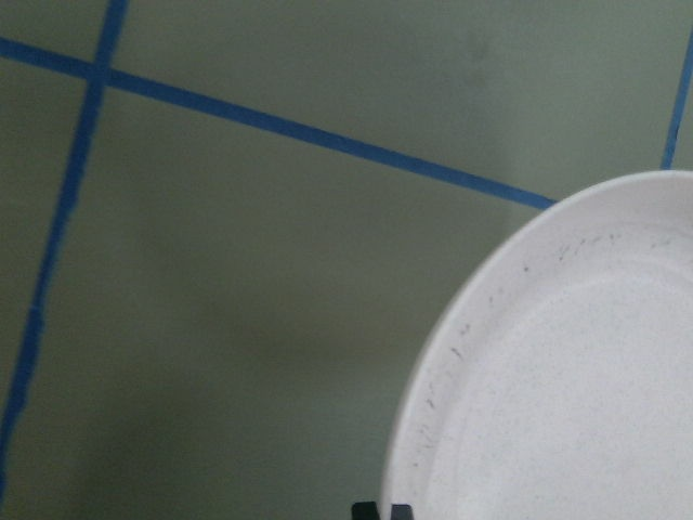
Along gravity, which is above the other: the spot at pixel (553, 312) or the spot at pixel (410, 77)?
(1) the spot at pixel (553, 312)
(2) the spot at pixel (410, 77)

(1)

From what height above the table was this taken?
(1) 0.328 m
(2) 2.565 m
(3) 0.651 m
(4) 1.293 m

(1)

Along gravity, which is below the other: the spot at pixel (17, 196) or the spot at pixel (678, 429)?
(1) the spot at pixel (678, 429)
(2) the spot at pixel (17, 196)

(2)

